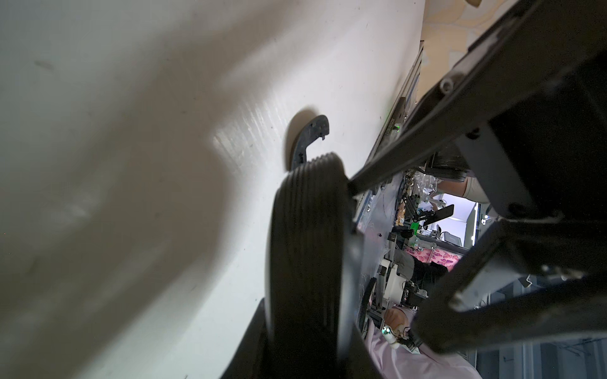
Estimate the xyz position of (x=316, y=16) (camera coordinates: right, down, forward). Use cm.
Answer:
(0.9, -10.5, 13.8)

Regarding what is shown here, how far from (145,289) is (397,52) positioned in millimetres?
418

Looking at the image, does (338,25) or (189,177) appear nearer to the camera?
(189,177)

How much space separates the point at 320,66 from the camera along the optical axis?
0.156m

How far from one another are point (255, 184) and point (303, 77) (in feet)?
0.246

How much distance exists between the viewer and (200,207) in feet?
0.318

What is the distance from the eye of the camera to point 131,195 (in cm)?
7.3

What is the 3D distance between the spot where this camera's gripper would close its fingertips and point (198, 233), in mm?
58

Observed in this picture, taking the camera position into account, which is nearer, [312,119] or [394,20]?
[312,119]

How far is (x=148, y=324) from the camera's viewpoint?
88 mm

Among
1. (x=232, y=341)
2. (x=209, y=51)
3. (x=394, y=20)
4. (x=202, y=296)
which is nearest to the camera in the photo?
(x=209, y=51)

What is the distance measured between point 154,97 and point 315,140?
11.8 cm

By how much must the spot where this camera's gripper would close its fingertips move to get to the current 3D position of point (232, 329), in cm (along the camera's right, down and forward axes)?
(-4.5, 3.4, 4.0)

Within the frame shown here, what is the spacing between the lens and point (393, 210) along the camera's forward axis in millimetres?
707

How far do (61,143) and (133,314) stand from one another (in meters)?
0.064

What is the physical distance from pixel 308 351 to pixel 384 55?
333 millimetres

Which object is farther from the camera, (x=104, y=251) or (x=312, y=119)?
(x=312, y=119)

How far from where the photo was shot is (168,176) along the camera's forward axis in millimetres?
82

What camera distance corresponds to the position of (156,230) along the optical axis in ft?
0.272

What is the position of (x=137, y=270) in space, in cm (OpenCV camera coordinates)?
(-6.3, 3.0, 8.1)

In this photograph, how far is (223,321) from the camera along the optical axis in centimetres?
12.6

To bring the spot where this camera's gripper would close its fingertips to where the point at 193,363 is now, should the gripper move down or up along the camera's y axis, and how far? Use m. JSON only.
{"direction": "down", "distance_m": 0.037}

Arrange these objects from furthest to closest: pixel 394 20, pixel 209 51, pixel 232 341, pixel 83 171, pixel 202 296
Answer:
pixel 394 20 → pixel 232 341 → pixel 202 296 → pixel 209 51 → pixel 83 171

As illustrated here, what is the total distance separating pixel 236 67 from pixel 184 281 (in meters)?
0.096

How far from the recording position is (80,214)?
0.063 meters

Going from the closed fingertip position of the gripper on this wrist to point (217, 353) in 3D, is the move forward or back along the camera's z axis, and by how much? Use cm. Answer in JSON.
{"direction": "forward", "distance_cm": 3.1}

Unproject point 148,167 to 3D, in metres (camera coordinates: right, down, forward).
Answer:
(-0.055, -0.007, 0.076)
